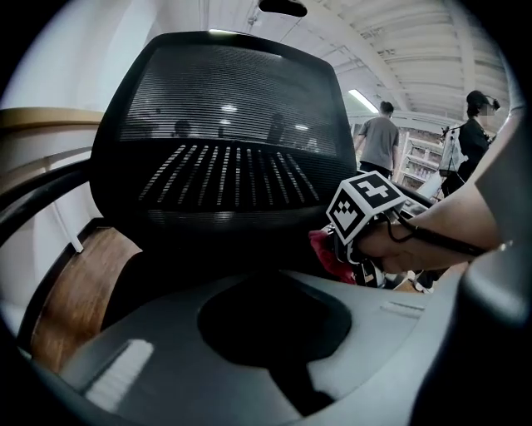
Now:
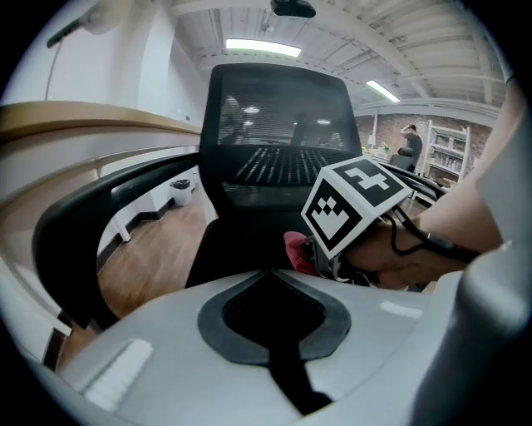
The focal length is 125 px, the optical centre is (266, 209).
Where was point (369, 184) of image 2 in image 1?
moved
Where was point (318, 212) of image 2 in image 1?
moved
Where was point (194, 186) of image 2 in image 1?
hidden
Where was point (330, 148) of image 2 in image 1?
[311, 151]
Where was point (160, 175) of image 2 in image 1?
moved
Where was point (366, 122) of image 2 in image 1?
hidden
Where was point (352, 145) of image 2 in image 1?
[341, 147]
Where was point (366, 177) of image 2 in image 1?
moved
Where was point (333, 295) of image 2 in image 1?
on the gripper
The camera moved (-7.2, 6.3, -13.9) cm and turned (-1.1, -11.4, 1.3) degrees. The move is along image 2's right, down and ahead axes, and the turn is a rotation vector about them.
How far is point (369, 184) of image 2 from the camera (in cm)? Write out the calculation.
Match in image 1: it moved, so can't triangulate
Estimated depth ≈ 8.6 cm
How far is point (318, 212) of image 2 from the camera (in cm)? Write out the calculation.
Match in image 1: it moved, so can't triangulate
Estimated depth ≈ 12.1 cm
